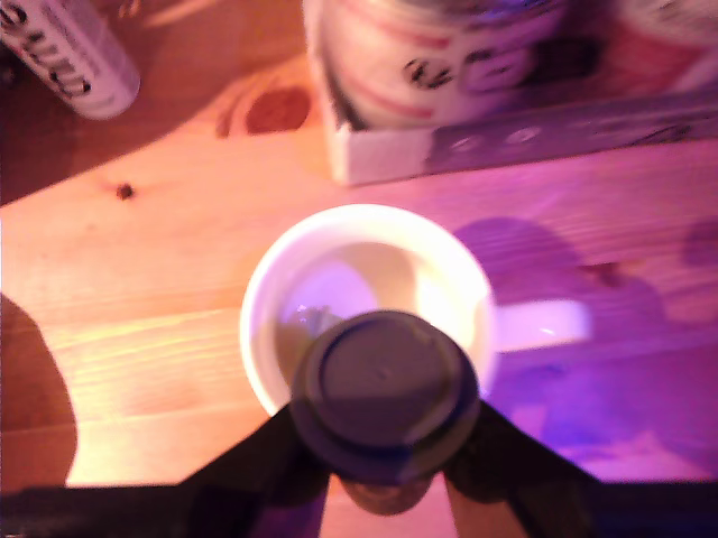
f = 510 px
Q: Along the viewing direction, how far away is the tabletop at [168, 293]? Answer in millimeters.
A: 257
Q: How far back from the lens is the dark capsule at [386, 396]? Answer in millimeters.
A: 81
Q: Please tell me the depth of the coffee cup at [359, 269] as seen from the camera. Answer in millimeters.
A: 207
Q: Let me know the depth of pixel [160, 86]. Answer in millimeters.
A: 285
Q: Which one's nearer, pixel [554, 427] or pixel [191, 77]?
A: pixel [554, 427]
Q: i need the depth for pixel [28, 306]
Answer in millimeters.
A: 257
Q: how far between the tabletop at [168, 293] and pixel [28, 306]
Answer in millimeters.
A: 70
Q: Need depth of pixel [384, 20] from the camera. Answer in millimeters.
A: 168
